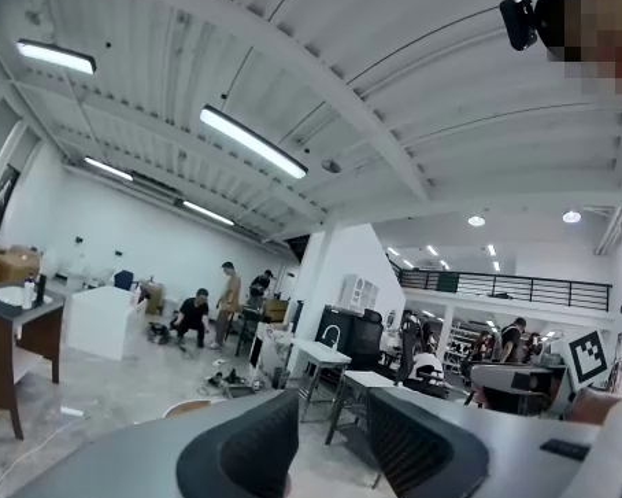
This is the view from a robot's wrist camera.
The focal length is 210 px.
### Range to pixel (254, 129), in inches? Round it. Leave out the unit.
89

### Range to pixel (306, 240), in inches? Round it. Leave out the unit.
195

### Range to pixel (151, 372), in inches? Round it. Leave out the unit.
72

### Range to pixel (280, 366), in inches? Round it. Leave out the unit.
107

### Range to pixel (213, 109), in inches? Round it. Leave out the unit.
67

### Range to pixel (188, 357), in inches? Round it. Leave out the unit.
104

